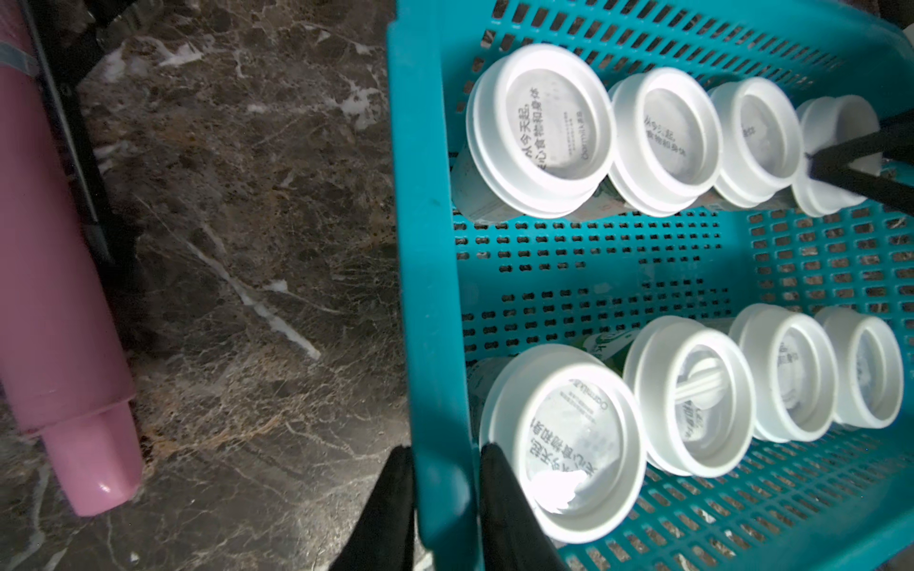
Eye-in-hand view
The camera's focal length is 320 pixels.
To pick up the yogurt cup at column 534, row 159, how wide is it across? Reply in plain English.
Approximately 68 mm.
What distance is the basket at column 525, row 282 from the camera at? Reply in plain English.
Maybe 212 mm.
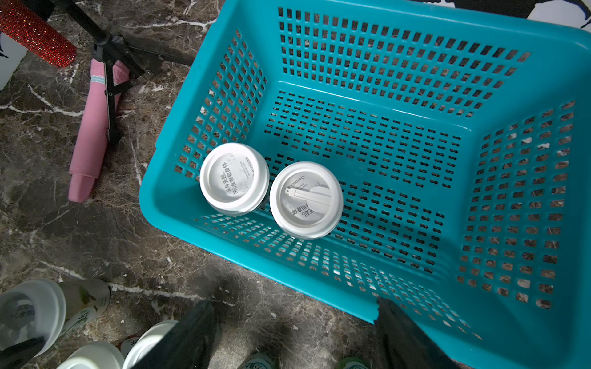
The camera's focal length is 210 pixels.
What distance is the basket at column 425, row 97 from the camera at? Reply in plain English.
Maybe 255 mm.
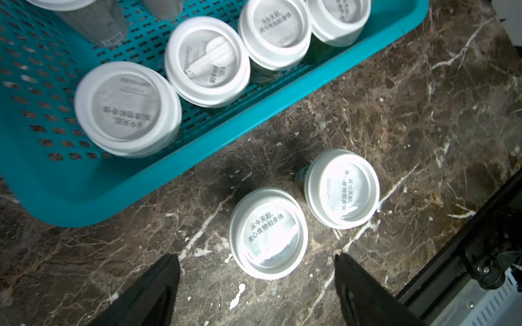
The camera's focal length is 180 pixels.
What distance is the cup at column 336, row 185 from the camera at? Reply in plain English.
Maybe 178 mm.
